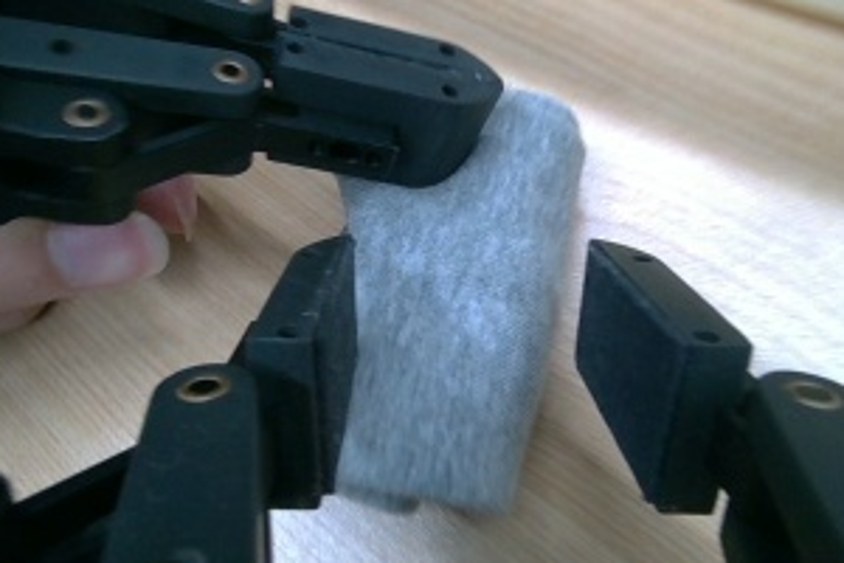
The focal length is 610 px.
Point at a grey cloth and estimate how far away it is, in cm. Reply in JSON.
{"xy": [462, 240], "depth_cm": 11.4}
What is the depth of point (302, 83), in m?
0.10
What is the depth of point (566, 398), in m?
0.12
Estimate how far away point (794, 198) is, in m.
0.13
